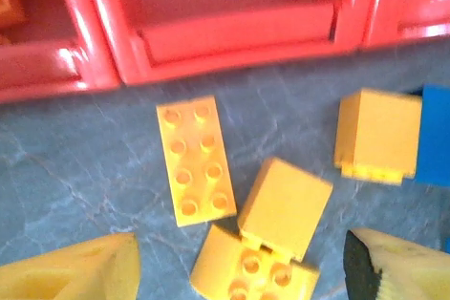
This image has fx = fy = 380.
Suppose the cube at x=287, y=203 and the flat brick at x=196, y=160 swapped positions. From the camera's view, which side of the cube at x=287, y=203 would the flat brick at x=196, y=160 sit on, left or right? right
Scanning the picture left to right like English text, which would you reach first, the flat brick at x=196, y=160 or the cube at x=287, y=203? the flat brick
